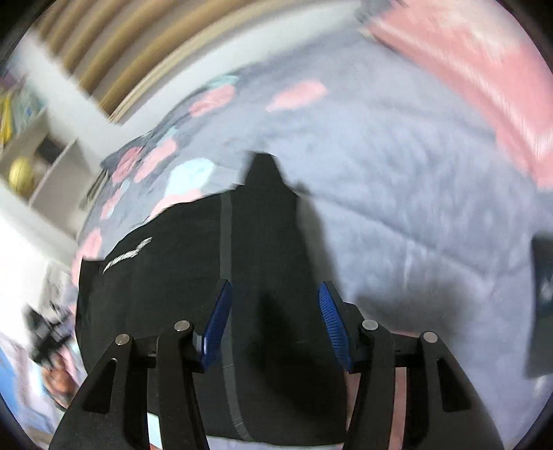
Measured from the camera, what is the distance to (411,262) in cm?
15.7

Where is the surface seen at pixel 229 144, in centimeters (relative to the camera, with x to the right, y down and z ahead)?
(-10.3, -18.4, 42.6)

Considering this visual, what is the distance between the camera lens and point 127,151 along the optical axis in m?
0.913

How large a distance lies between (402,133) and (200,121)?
0.609 meters

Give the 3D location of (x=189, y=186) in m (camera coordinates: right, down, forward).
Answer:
(-0.187, -0.093, 0.423)

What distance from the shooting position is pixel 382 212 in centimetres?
19.4

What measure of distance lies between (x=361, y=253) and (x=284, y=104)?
0.373m

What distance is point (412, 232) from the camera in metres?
0.169

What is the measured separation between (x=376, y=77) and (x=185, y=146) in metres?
0.541

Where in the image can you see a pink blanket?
[484,80]

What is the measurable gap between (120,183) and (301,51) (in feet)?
3.140

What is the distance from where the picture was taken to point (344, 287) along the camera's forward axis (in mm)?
175

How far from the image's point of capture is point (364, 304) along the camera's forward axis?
159 millimetres

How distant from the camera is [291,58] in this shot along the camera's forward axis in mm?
546

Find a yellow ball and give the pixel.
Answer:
(20,173)

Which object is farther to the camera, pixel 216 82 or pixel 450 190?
pixel 216 82

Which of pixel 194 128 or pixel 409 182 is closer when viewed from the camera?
pixel 409 182

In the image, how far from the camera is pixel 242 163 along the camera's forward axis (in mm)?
367

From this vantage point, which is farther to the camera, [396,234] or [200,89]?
[200,89]
